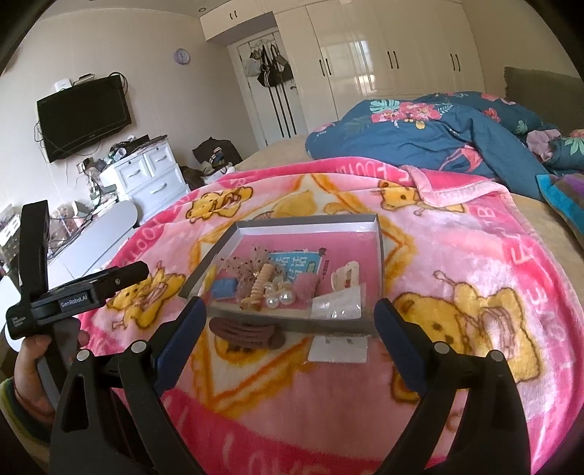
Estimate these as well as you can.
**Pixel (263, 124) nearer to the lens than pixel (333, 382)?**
no

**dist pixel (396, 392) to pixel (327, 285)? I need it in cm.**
roughly 18.6 cm

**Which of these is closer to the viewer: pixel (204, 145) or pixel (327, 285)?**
pixel (327, 285)

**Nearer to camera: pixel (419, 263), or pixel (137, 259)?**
pixel (419, 263)

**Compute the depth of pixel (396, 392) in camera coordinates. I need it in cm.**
roughly 16.7 cm

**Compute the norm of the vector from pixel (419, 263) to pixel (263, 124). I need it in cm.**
roughly 350.6 cm

